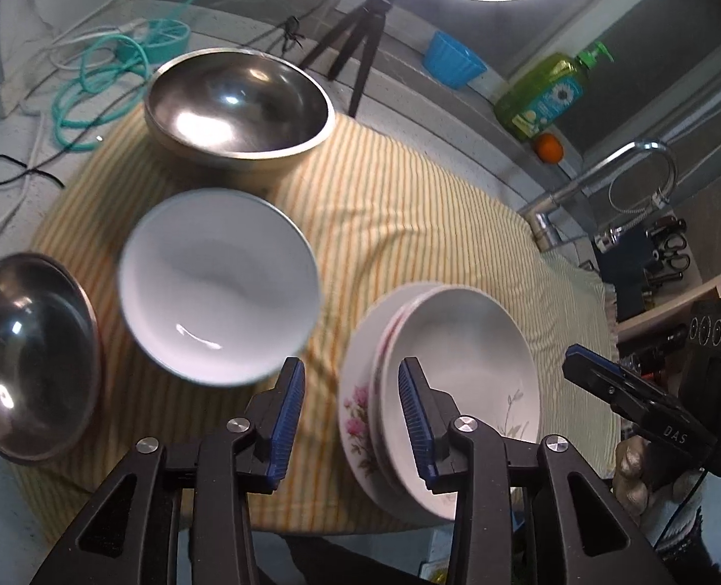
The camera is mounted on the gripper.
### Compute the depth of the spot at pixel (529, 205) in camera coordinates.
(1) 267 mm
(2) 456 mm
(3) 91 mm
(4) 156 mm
2

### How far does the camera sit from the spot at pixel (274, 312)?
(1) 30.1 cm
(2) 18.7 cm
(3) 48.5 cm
2

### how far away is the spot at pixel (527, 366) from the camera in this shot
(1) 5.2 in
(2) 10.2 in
2

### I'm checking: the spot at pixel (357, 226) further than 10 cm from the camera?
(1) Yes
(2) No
1

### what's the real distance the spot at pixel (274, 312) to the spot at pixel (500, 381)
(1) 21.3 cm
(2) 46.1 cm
1

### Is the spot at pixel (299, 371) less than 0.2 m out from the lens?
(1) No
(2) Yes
2

